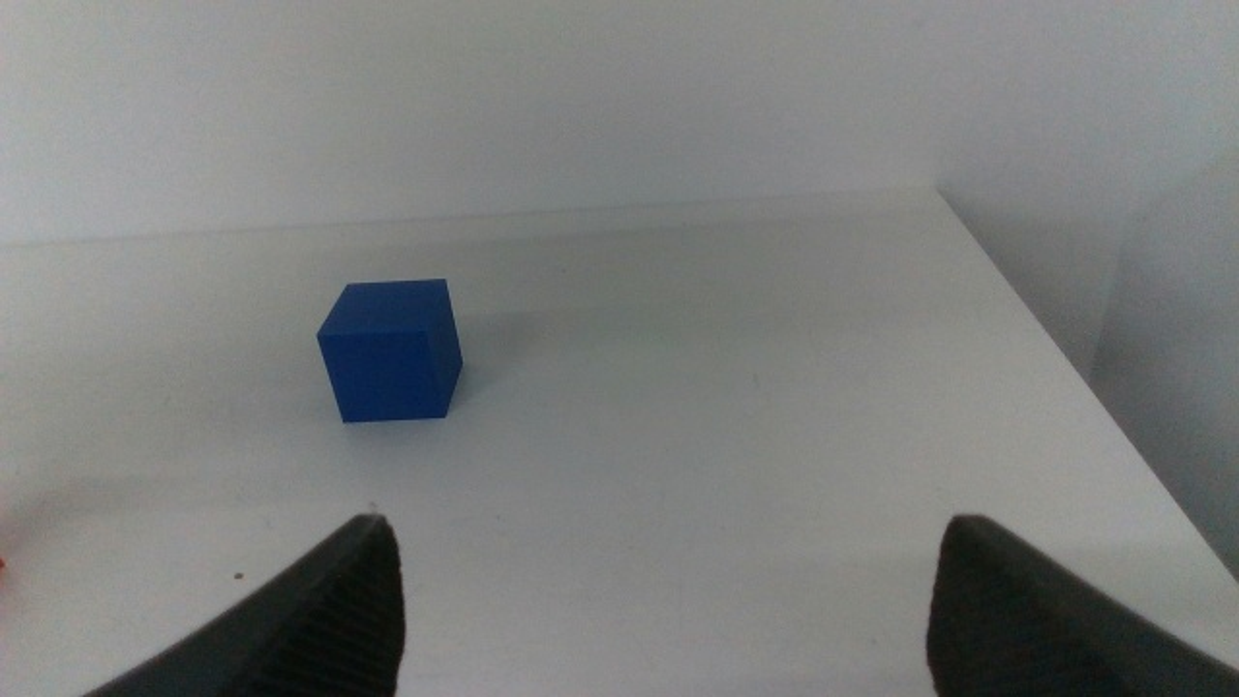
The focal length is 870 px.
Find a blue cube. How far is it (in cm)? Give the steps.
Location: (390, 341)
Edge pixels: (386, 283), (393, 419)
Size in pixels = √((393 − 386)² + (419 − 283)²) = 136 px
Real size ≈ 6.8 cm
Depth = focal length × real size ÷ size in pixels = 870 × 6.8 ÷ 136 = 43.5 cm
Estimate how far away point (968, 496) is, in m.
0.354
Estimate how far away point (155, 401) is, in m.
0.457
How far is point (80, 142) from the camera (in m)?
0.606
